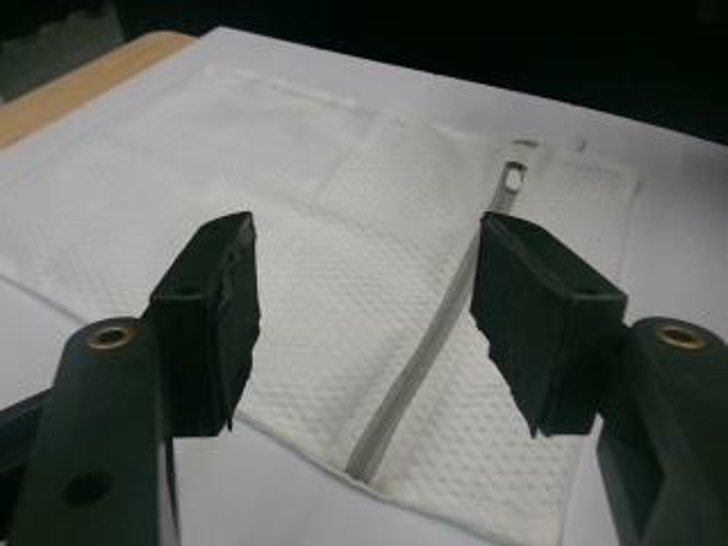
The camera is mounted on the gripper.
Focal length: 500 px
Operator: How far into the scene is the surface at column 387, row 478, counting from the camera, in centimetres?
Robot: 21.1 cm.
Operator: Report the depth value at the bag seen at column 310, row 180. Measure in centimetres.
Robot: 35.1 cm.
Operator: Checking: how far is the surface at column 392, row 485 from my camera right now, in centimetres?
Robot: 20.9 cm.
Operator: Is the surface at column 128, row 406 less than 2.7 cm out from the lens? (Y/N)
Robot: N.
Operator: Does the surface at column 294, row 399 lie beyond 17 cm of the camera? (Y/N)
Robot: Y.
